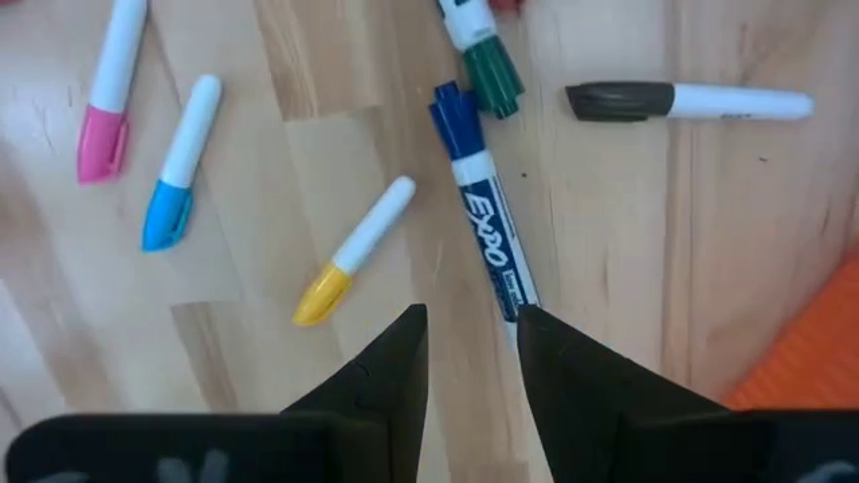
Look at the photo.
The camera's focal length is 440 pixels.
Input: To head to the pink-capped marker at x=109, y=93, should the light-blue-capped marker at x=180, y=169 move down or up in the image?
Output: up
Input: To be placed on the yellow-capped marker at x=352, y=255, does the black-capped marker at x=685, y=99 have to go down or up in the frame?
Output: down
Input: Which side of the image would the black-capped marker at x=685, y=99 move toward on its way to the blue-capped marker at x=479, y=220, the left or the right?
Output: left
Input: From what you can see on screen, is the blue-capped marker at x=479, y=220 up or down from the black-capped marker at x=685, y=99?
Output: down
